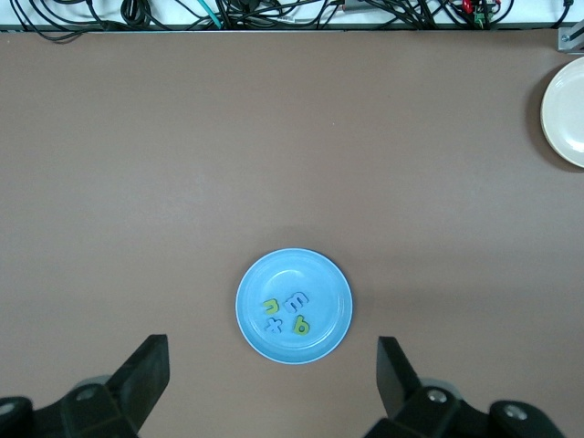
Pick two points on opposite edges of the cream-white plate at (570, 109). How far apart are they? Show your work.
Actual span ≈ 15.5 cm
Edges: (562, 68), (562, 157)
Apparent span = 157 - 68 = 89 px
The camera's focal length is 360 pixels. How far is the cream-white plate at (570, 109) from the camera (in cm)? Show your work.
Depth = focal length · actual span / apparent span = 360 · 15.5 / 89 = 62.7 cm
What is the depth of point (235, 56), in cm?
63.5
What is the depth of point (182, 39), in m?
0.635
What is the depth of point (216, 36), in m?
0.635
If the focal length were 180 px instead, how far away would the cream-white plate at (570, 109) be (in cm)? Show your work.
Depth = focal length · actual span / apparent span = 180 · 15.5 / 89 = 31.3 cm
